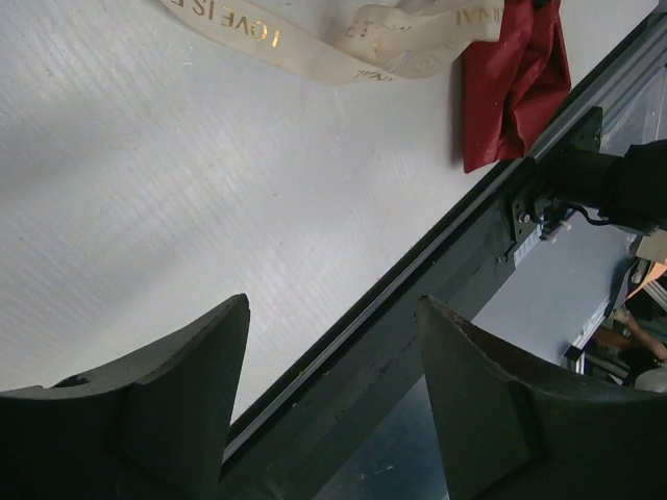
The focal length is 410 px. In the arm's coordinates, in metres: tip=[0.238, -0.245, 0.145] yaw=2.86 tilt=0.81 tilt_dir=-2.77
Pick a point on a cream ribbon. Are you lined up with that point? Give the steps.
Cream ribbon: pixel (390, 44)
Where the gripper would land if lowered straight down: (194, 216)
Gap right in the picture ≈ 0.135 m
Gap up in the picture ≈ 0.093 m
Picture right, in the arm's axes = (cos(yaw), sin(yaw)) = (cos(2.86), sin(2.86)) = (-0.961, 0.278)
Picture up, in the arm's axes = (-sin(yaw), cos(yaw)) = (-0.278, -0.961)
Move = gap right × picture right + gap up × picture up = 0.135 × (-0.961, 0.278) + 0.093 × (-0.278, -0.961) = (-0.156, -0.052) m
Goal = tip + move = (0.238, -0.245) + (-0.156, -0.052) = (0.082, -0.297) m
Distance to move = √((-0.156)² + (-0.052)²) = 0.164 m
Lined up (within 0.02 m)? 0.164 ≥ 0.02, so no
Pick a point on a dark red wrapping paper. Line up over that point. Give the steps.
Dark red wrapping paper: pixel (517, 77)
Where the gripper would land if lowered straight down: (194, 216)
Gap right in the picture ≈ 0.249 m
Gap up in the picture ≈ 0.073 m
Picture right, in the arm's axes = (cos(yaw), sin(yaw)) = (cos(2.86), sin(2.86)) = (-0.961, 0.278)
Picture up, in the arm's axes = (-sin(yaw), cos(yaw)) = (-0.278, -0.961)
Move = gap right × picture right + gap up × picture up = 0.249 × (-0.961, 0.278) + 0.073 × (-0.278, -0.961) = (-0.260, -0.001) m
Goal = tip + move = (0.238, -0.245) + (-0.260, -0.001) = (-0.022, -0.246) m
Distance to move = √((-0.260)² + (-0.001)²) = 0.260 m
Lined up before the move (within 0.02 m)? 0.260 ≥ 0.02, so no
